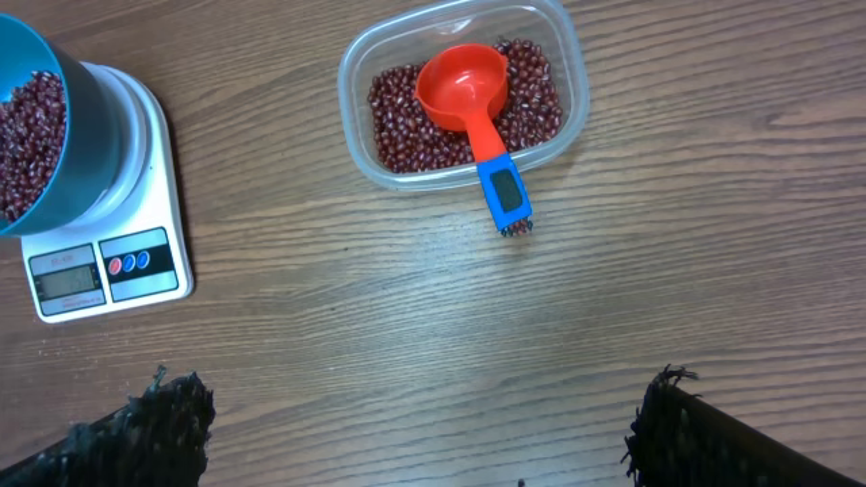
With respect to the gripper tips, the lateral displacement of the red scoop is 0.9 inches right.
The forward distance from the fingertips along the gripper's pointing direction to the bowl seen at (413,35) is 10.3 inches.
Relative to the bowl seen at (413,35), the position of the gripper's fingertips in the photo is lower.
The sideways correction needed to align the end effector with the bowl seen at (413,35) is 0.5 inches left.
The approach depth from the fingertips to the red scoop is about 11.0 inches.
